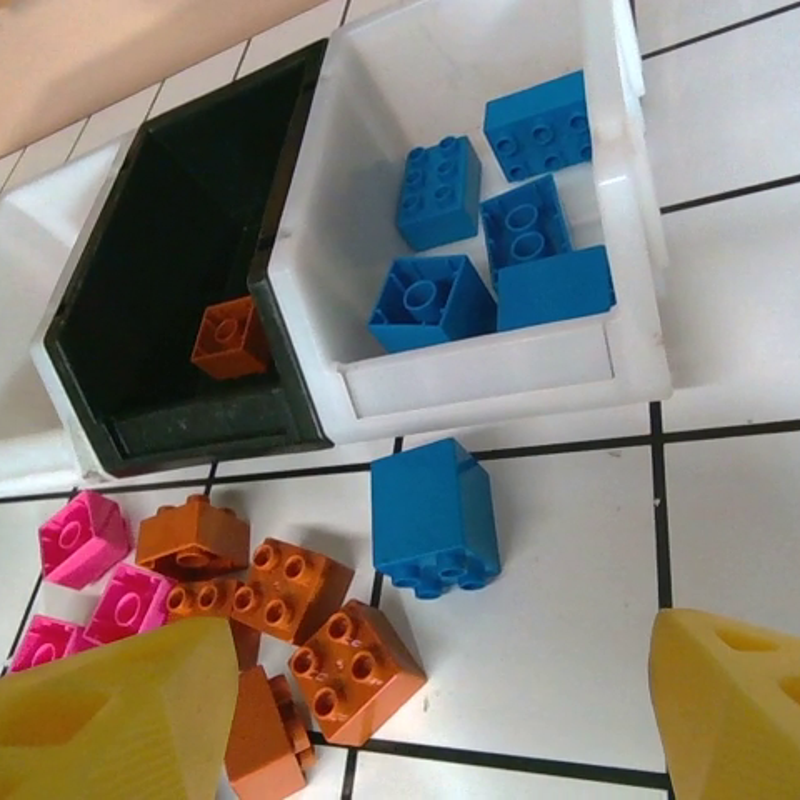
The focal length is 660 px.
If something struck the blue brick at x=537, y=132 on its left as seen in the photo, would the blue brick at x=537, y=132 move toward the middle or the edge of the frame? the edge
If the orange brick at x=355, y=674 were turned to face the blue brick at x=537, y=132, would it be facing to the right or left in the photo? right
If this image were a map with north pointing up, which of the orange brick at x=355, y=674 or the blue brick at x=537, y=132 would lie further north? the blue brick
